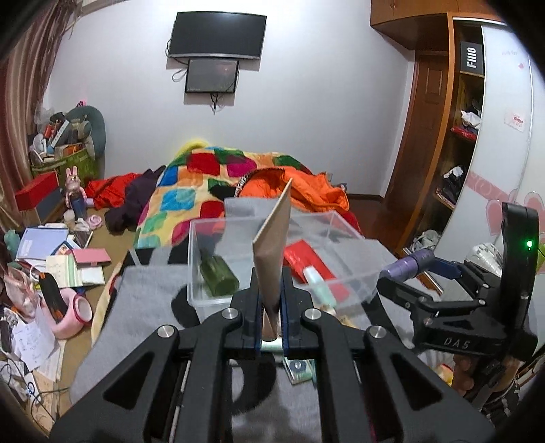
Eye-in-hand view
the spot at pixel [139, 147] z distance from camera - 1.46 meters
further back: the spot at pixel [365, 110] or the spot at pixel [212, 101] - The spot at pixel [365, 110]
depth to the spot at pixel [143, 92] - 1.22 meters
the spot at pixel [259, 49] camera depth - 1.25 meters
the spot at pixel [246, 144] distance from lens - 1.75 meters
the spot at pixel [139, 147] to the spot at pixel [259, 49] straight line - 1.29 meters
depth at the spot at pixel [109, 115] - 1.20 meters
